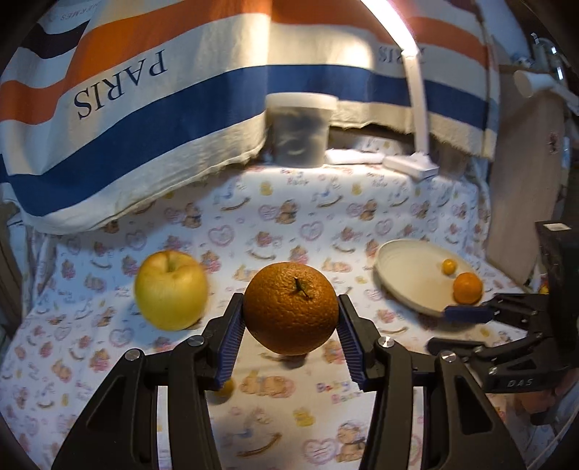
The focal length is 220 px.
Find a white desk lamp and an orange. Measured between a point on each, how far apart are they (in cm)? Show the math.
White desk lamp: pixel (417, 165), depth ≈ 31.7 cm
Orange: pixel (290, 302), depth ≈ 9.1 cm
Gap in the image plane ≈ 26.8 cm
Depth gap = 31.7 − 9.1 = 22.6 cm
Straight-line distance = √(gap in the image plane² + depth gap²) = √(26.8² + 22.6²) = 35.1 cm
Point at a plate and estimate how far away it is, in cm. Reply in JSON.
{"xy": [409, 266], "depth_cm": 33.0}
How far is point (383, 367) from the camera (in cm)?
6.4
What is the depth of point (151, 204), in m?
0.26
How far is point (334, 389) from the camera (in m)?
0.17
